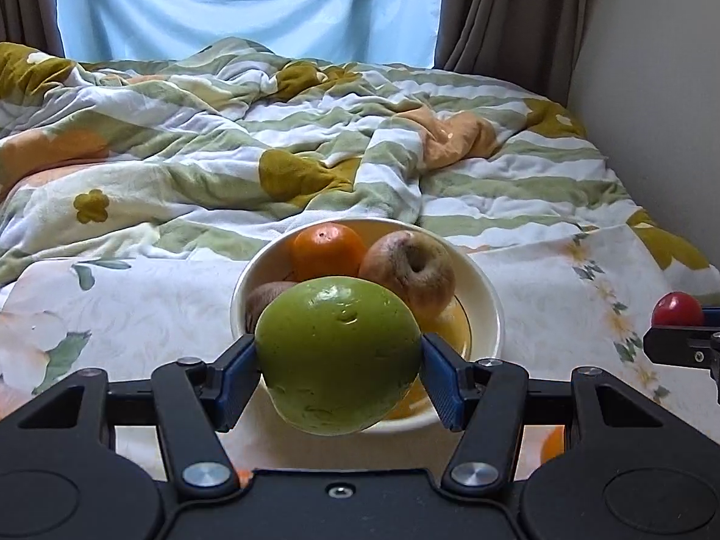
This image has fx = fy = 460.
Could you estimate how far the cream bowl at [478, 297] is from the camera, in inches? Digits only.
13.5
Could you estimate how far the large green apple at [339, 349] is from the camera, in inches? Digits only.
4.8
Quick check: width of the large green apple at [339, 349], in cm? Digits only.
4.8
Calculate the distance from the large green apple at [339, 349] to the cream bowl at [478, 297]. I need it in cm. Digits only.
24.6
